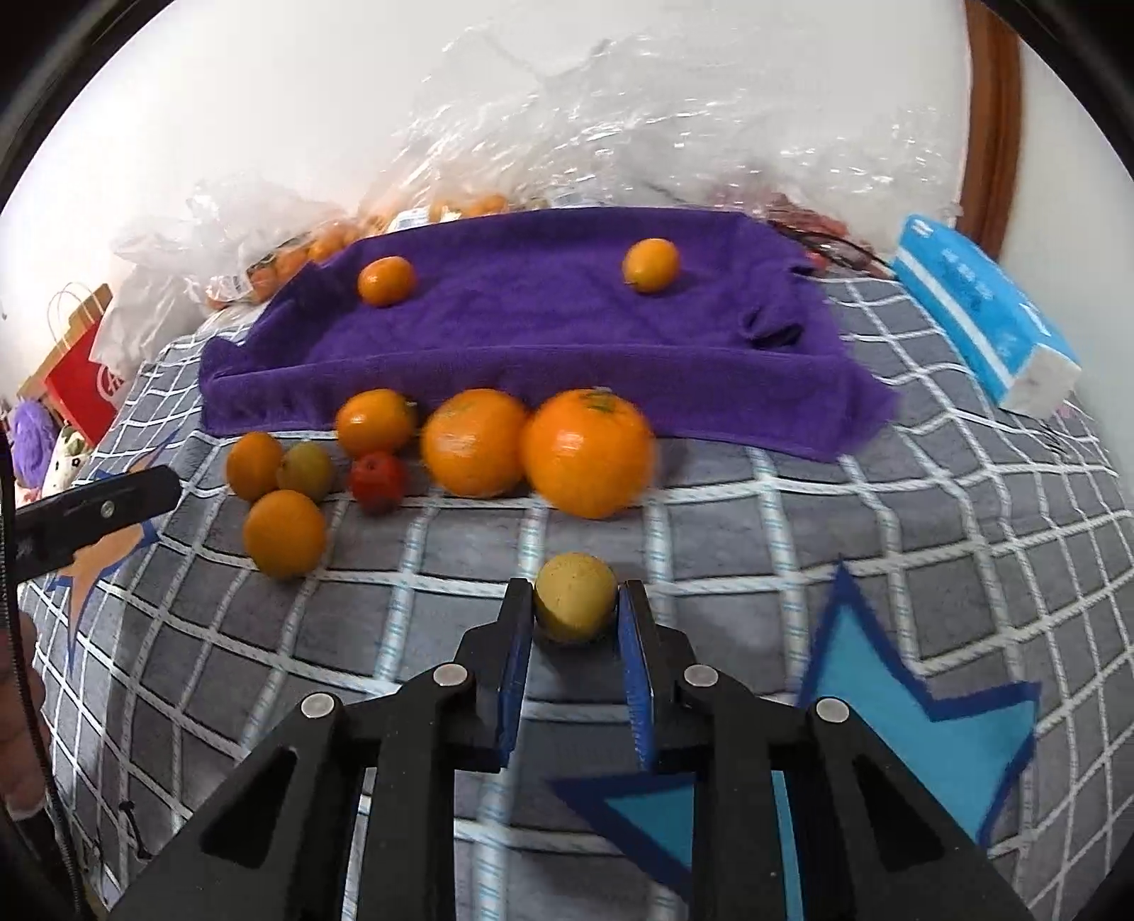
The way the purple towel at pixel column 538, row 334 must go, vertically in the frame, to land at the small yellow fruit at pixel column 575, row 594 is down.
Against the purple towel at pixel column 538, row 334, in depth from the camera, the small yellow fruit at pixel column 575, row 594 is closer.
